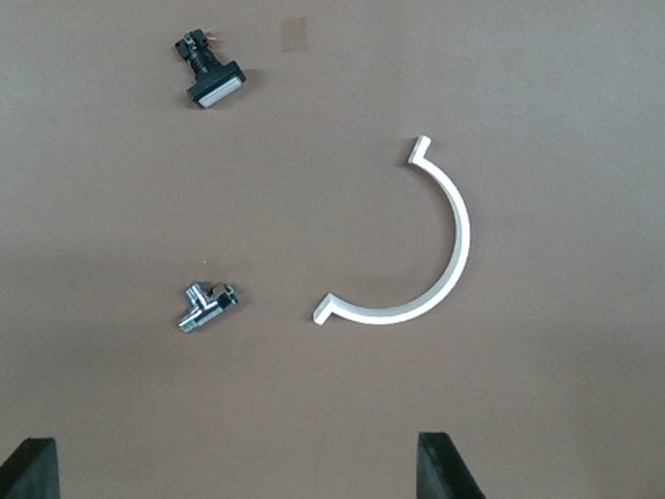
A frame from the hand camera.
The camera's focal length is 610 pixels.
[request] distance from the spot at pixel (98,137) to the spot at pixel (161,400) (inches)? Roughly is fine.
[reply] 10
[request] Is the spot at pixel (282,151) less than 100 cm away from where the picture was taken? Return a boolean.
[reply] True
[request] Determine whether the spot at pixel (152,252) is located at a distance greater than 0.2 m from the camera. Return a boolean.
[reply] True
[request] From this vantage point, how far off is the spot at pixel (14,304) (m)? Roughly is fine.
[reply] 0.56
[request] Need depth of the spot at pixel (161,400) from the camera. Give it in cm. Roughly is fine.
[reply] 59
